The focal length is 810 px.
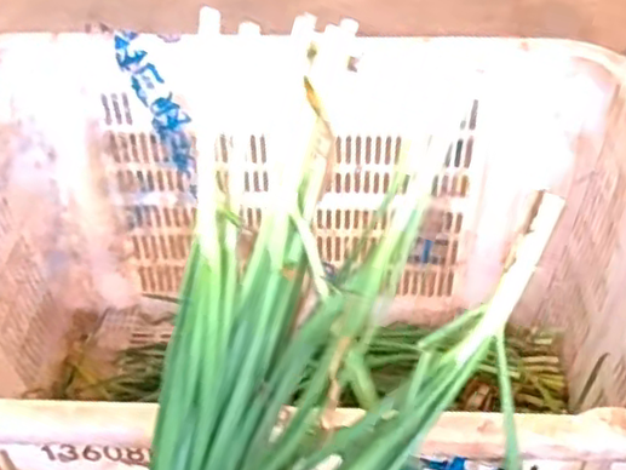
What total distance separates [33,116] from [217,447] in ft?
2.080

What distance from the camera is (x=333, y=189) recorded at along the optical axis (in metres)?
0.916

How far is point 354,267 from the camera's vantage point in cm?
100.5

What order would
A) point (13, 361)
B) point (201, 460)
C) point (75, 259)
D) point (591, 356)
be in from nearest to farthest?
1. point (201, 460)
2. point (591, 356)
3. point (13, 361)
4. point (75, 259)

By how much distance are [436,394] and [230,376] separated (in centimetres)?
8.5

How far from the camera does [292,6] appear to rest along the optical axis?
1.614 metres

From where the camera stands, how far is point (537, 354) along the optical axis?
2.795 ft

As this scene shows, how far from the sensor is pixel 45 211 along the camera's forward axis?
938 millimetres

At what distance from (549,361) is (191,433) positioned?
0.603 meters

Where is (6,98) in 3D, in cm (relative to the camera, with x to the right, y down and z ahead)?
(-31.2, -13.5, 85.2)

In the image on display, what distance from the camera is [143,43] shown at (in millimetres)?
830

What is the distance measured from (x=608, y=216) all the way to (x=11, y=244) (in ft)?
2.052

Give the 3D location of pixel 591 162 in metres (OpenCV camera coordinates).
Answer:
(0.281, -0.070, 0.829)

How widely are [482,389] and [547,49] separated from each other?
33.9 centimetres

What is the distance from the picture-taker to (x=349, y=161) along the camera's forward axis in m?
0.894

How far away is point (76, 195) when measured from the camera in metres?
0.935

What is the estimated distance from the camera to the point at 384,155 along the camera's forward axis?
88.8 centimetres

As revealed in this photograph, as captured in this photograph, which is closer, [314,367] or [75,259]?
[314,367]

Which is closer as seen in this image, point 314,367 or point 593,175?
point 314,367

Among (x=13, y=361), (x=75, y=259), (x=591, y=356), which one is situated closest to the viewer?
(x=591, y=356)

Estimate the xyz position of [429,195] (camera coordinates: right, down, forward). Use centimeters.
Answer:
(12.9, -4.1, 91.0)

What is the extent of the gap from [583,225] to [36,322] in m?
0.625

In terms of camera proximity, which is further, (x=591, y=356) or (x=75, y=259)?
(x=75, y=259)
